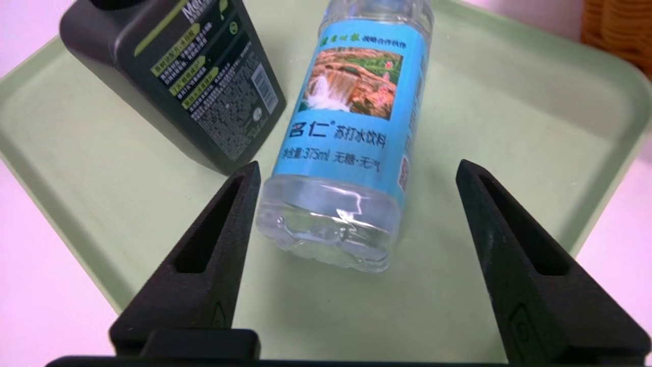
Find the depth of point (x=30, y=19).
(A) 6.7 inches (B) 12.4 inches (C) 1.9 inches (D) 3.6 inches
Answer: B
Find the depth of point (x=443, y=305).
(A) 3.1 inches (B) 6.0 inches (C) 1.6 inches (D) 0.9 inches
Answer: B
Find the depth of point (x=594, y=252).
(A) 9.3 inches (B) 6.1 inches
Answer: B
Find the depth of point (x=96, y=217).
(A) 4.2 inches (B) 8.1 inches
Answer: B
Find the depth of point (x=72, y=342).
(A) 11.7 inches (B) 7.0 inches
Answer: B
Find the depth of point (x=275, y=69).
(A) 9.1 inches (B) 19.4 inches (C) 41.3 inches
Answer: A
